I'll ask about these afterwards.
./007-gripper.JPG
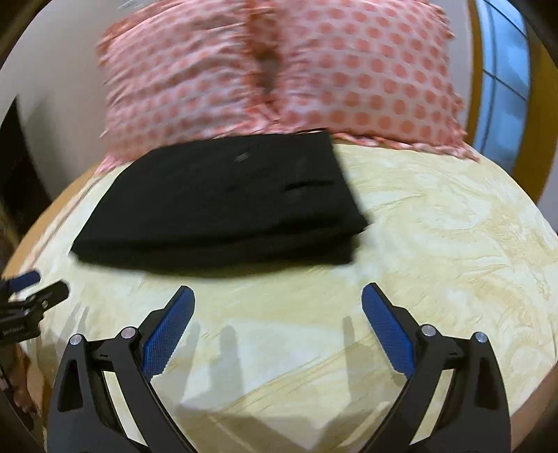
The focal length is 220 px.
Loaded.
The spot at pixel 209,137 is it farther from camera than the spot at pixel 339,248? yes
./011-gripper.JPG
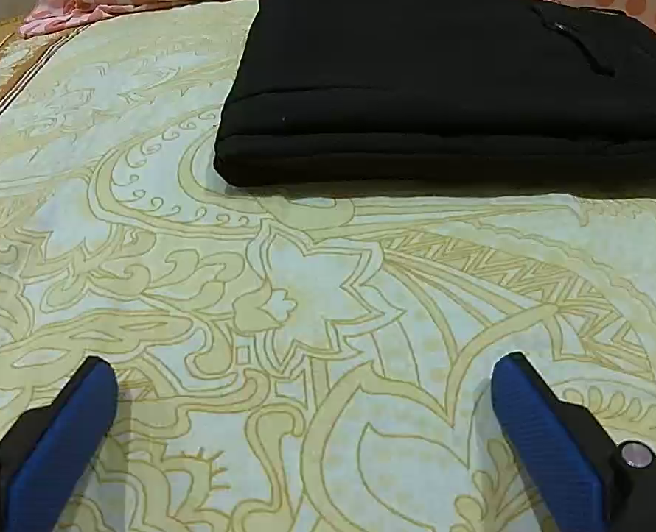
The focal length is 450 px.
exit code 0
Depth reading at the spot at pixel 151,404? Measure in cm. 11 centimeters
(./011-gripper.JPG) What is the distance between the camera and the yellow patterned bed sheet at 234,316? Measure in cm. 13 centimeters
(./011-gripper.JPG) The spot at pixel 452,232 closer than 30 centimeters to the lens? yes
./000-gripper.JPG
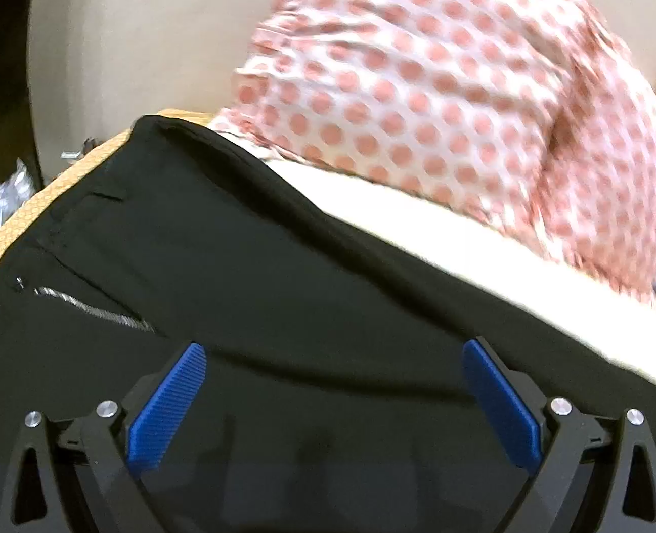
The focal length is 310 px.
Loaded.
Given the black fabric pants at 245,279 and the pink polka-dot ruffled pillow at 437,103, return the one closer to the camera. the black fabric pants
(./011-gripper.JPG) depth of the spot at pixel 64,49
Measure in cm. 31 centimeters
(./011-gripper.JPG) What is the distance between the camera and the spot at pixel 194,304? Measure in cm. 13 centimeters
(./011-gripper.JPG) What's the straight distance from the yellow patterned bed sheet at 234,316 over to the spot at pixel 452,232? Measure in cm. 8 centimeters
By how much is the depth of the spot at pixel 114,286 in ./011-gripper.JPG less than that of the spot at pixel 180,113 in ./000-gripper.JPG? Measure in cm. 29 centimeters
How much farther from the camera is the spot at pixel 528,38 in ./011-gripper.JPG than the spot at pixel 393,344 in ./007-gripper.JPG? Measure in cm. 17 centimeters
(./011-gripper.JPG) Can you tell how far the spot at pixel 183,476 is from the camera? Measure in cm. 10 centimeters
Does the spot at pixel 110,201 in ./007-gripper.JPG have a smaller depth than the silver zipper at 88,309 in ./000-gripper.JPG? no
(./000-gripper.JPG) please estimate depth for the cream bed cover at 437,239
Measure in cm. 34 centimeters
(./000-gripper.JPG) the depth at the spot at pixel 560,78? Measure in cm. 29 centimeters
